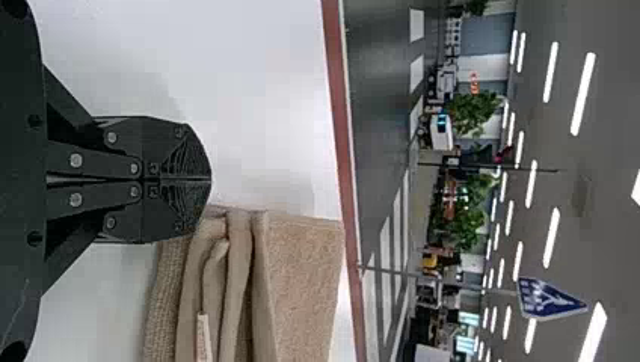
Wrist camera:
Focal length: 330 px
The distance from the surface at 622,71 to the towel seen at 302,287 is 481 centimetres.
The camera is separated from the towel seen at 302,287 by 32 centimetres.
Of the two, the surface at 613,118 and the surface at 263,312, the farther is the surface at 613,118.
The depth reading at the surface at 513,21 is 636 centimetres.
